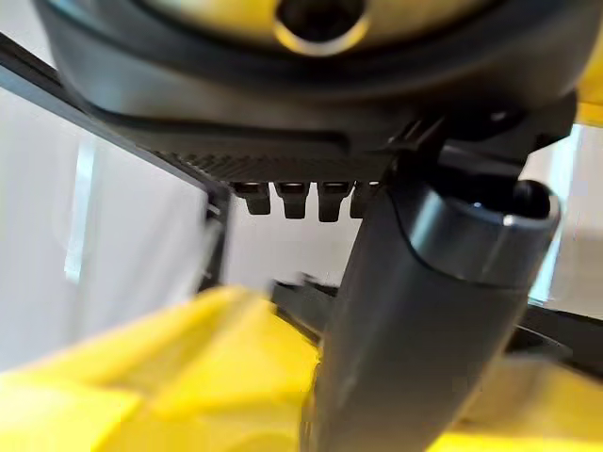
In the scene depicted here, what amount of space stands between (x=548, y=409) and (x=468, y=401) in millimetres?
126

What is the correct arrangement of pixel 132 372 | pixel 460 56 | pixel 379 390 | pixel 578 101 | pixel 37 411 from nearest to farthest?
pixel 460 56, pixel 379 390, pixel 37 411, pixel 132 372, pixel 578 101

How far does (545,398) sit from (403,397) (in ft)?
0.467

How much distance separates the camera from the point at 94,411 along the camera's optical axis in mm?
121

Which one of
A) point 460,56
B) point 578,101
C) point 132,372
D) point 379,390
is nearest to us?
point 460,56

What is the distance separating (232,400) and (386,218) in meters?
0.134

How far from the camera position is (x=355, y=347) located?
2.75 inches

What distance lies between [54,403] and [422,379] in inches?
5.82

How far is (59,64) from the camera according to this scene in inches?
1.96

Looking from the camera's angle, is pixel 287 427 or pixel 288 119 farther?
pixel 287 427

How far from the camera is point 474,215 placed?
0.049m

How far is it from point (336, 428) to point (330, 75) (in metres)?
0.090

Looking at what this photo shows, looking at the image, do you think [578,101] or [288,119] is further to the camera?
[578,101]

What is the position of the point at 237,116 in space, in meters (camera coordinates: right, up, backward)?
(-0.014, 0.023, -0.054)

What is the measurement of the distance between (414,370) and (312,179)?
0.058m

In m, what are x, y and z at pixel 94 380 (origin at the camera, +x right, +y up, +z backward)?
(-0.106, -0.070, -0.138)

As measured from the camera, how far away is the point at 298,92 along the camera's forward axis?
48mm

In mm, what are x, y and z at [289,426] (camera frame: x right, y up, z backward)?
(-11, -85, -128)

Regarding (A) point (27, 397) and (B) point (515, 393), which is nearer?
(A) point (27, 397)

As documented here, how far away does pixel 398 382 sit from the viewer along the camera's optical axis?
6.8 cm

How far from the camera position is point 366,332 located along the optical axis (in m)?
0.067

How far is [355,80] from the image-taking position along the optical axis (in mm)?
46

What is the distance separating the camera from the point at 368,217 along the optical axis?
66 millimetres
